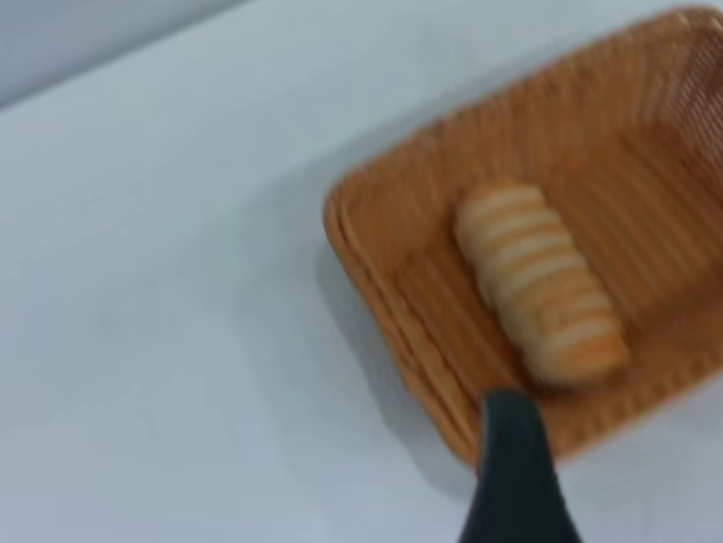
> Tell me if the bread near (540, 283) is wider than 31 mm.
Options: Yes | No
Yes
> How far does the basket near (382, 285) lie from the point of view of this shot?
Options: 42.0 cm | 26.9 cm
42.0 cm
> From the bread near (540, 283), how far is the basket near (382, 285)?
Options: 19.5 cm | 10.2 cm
10.2 cm
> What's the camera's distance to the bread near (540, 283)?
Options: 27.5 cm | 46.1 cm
46.1 cm
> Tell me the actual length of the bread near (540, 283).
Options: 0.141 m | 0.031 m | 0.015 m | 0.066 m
0.141 m
